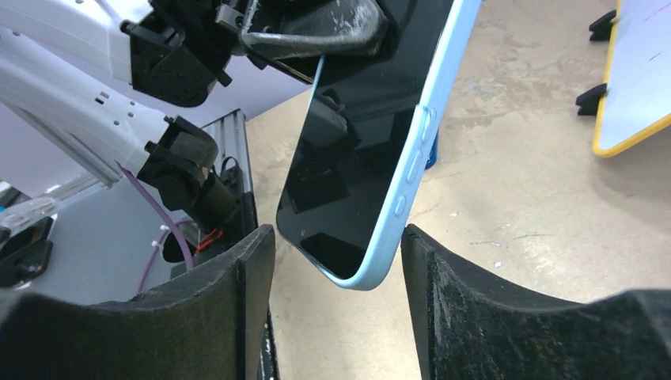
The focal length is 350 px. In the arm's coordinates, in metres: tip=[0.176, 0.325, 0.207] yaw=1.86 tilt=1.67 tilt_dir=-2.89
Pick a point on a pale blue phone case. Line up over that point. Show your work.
Pale blue phone case: pixel (450, 47)
Spot straight below the gripper: (338, 230)
Offset right in the picture ≈ 0.061 m
Offset up in the picture ≈ 0.018 m
Picture right, in the arm's axes = (cos(yaw), sin(yaw)) = (cos(1.86), sin(1.86)) = (-0.285, 0.958)
Picture up, in the arm's axes = (-sin(yaw), cos(yaw)) = (-0.958, -0.285)
Move = offset right × picture right + offset up × picture up = 0.061 × (-0.285, 0.958) + 0.018 × (-0.958, -0.285) = (-0.035, 0.053) m
New position = tip + move = (0.176, 0.325) + (-0.035, 0.053) = (0.141, 0.378) m
Length of the move = √((-0.035)² + 0.053²) = 0.064 m
Already lined up (within 0.02 m)? 0.064 ≥ 0.02, so no
